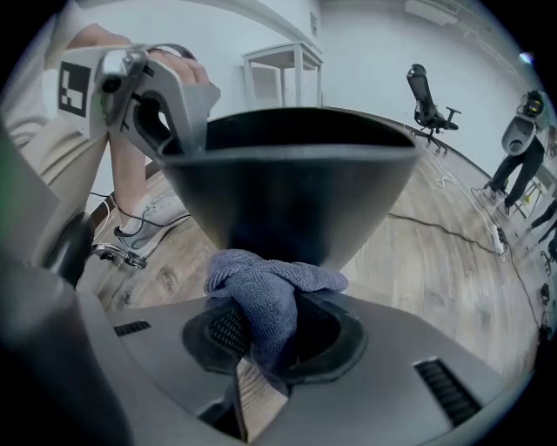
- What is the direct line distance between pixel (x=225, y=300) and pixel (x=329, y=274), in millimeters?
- 75 millimeters.
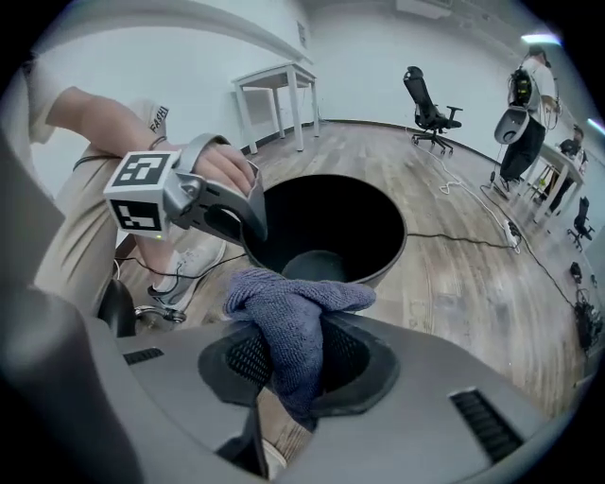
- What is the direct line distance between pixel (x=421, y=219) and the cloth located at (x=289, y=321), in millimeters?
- 681 millimeters.
